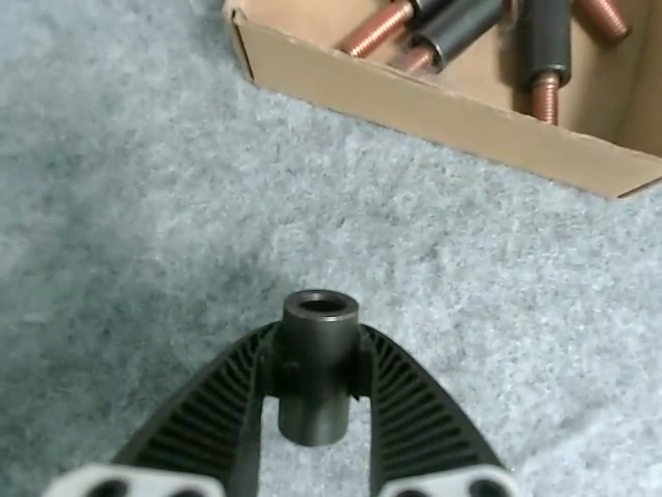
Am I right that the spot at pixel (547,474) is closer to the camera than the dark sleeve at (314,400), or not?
no
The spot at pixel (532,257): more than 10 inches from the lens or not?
no
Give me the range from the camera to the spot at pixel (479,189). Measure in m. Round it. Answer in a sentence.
Along the camera's viewing axis, the spot at pixel (479,189) is 0.17 meters out.
